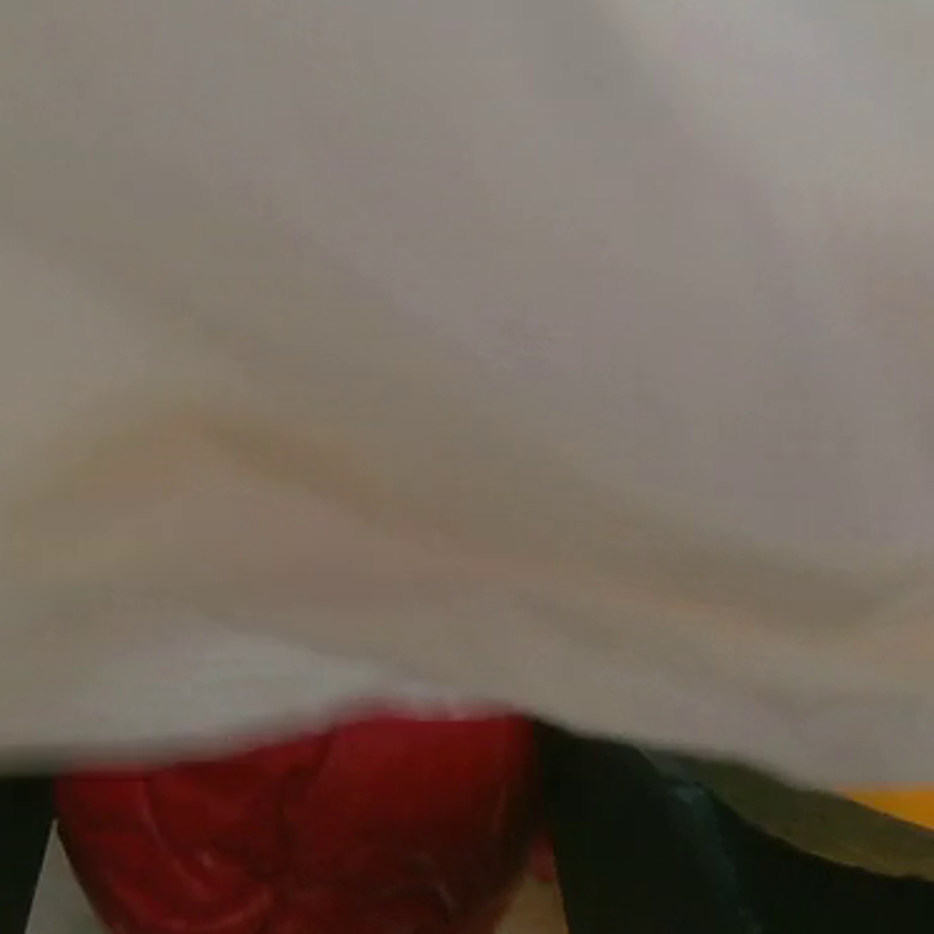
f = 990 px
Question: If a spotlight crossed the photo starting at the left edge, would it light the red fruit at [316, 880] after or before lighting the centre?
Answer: before

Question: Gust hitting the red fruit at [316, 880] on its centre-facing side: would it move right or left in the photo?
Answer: left

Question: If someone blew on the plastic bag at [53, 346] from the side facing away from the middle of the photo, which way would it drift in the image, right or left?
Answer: right

